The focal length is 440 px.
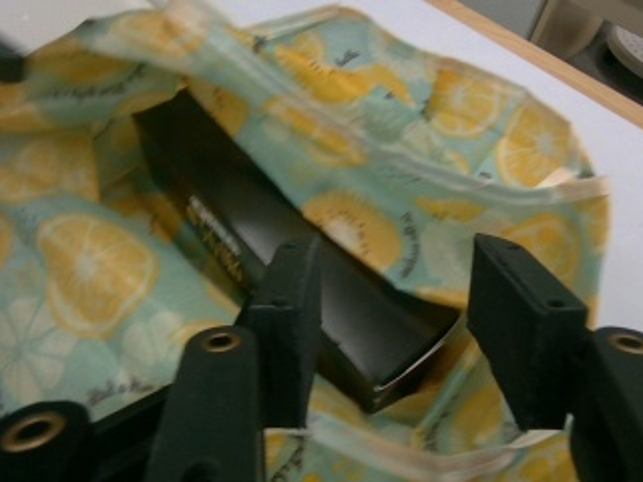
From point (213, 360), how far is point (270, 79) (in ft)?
0.458

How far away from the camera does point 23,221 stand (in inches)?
6.97

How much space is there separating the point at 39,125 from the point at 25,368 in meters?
0.099

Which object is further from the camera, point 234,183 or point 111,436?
point 234,183

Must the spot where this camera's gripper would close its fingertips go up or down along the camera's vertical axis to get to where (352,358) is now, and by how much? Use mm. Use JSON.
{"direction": "down", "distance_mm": 36}

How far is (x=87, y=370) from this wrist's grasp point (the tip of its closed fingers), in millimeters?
110

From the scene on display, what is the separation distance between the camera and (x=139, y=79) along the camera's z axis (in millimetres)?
192

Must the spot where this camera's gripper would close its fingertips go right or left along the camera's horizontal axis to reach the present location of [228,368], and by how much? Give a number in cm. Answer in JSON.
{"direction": "left", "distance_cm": 3.1}

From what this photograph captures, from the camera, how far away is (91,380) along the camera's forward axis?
146mm

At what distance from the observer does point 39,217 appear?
176 millimetres

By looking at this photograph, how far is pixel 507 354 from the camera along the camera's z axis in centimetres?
7.7

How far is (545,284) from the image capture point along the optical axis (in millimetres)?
73

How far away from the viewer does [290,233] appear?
0.187m

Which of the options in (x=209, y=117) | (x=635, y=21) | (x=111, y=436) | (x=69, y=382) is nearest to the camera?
(x=111, y=436)

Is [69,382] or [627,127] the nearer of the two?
[69,382]

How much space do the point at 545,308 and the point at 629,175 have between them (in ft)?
1.035

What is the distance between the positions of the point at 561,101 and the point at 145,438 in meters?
0.404

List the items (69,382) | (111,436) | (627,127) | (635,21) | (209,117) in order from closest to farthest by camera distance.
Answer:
(111,436)
(69,382)
(209,117)
(627,127)
(635,21)

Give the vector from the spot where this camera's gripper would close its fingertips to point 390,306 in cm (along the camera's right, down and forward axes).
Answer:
(0.9, 1.9, 5.8)

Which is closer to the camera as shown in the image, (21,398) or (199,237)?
(21,398)

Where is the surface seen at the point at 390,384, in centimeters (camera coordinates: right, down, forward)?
(2.5, 5.2, 15.5)

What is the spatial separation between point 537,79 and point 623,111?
0.093m

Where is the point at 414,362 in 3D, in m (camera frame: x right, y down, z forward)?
(0.035, 0.045, 0.159)

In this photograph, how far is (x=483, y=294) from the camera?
0.286 ft

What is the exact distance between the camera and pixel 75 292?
0.165 meters

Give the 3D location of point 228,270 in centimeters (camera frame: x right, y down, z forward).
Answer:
(-4.3, 1.4, 20.8)
